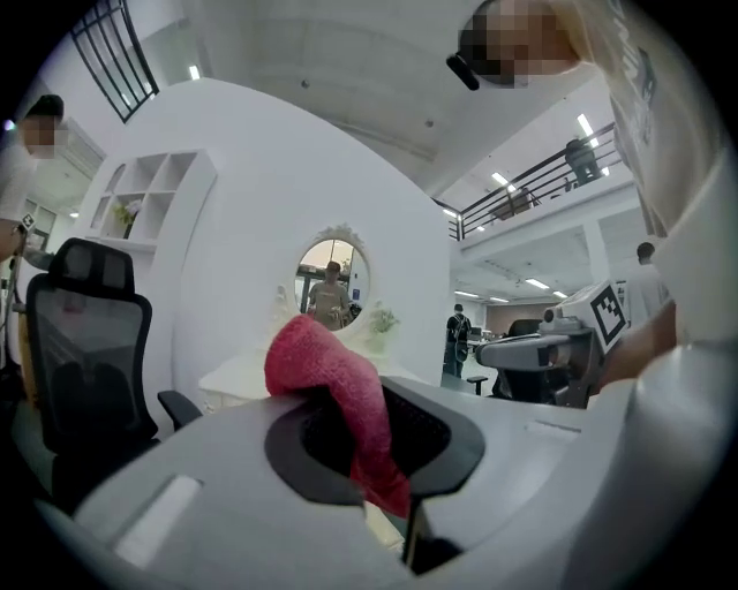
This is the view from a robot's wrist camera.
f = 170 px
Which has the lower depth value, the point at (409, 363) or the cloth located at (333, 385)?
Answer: cloth located at (333, 385)
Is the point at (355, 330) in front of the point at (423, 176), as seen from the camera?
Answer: yes
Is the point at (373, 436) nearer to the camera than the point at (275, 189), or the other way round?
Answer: point at (373, 436)
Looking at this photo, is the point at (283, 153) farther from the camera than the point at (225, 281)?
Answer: yes
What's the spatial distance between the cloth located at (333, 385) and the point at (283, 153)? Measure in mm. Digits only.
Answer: 1641
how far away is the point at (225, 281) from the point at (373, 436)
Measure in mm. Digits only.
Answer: 1193
